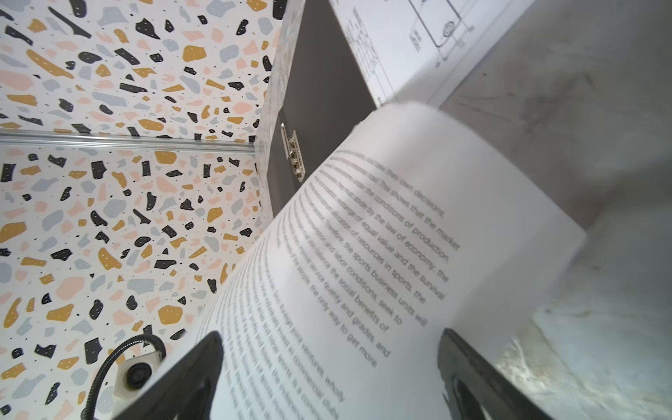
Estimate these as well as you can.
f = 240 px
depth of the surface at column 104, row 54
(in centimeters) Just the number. 53.4
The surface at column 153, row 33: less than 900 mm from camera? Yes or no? yes
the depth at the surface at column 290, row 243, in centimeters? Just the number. 13.8
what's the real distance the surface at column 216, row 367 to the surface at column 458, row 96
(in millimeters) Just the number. 191
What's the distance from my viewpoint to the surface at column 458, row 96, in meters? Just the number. 0.155
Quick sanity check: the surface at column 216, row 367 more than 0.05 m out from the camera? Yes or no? yes
